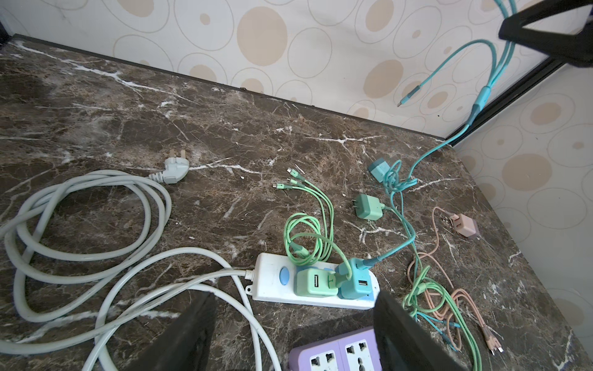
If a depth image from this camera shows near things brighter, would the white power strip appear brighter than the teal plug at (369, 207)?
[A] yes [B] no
[A]
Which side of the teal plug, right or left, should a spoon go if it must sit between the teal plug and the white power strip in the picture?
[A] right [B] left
[B]
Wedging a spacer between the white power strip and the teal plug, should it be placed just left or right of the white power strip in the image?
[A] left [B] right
[B]
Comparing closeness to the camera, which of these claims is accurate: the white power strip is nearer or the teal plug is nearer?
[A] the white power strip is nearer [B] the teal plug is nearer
[A]
